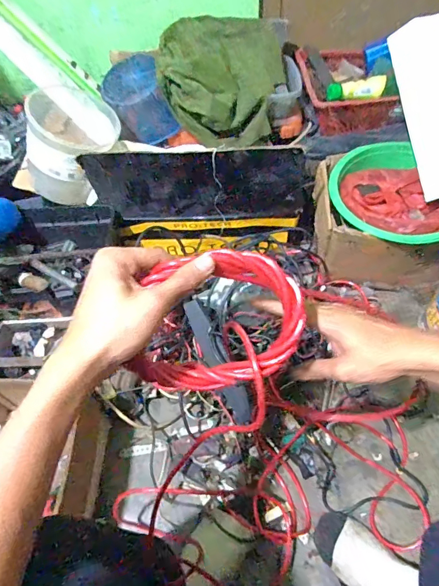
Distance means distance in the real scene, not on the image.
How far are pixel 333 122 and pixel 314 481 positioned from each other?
73.5 centimetres

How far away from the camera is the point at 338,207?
0.794 meters

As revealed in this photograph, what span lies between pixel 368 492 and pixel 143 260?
0.608m

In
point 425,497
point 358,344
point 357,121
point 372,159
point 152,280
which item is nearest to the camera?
point 152,280

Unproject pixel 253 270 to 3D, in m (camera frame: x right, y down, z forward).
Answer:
(0.029, -0.019, 0.342)

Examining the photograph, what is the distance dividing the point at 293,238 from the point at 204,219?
8.11 inches

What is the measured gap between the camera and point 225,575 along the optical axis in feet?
1.853

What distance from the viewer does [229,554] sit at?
603 millimetres

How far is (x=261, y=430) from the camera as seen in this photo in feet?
2.445

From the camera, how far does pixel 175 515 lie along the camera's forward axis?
0.692 metres

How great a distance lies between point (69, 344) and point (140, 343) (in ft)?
0.164

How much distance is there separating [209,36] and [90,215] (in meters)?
0.464

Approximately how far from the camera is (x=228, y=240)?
891mm

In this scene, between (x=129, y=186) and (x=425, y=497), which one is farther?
(x=129, y=186)

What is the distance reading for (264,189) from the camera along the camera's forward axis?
2.727 feet

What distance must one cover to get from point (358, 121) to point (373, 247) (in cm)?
29.9

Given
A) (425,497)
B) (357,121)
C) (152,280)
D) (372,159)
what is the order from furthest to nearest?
(357,121) → (372,159) → (425,497) → (152,280)

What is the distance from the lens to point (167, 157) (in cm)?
77.7

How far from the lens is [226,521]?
65.9cm

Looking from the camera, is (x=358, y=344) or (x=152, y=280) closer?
(x=152, y=280)

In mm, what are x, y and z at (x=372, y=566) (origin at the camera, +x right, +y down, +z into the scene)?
(220, 393, 581)

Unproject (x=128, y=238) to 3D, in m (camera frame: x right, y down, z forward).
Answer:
(-0.198, -0.118, 0.876)

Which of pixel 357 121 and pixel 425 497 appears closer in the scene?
pixel 425 497
